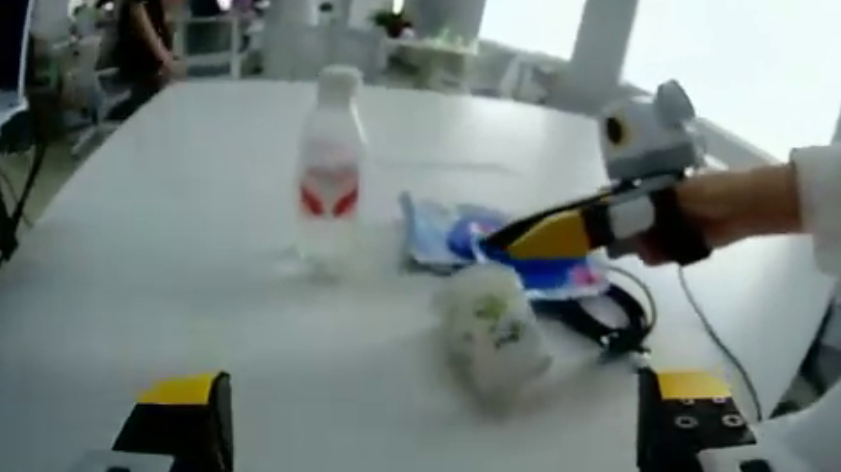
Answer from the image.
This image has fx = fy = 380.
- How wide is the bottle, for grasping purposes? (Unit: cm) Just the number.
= 5.1
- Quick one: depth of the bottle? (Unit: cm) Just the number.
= 27.6
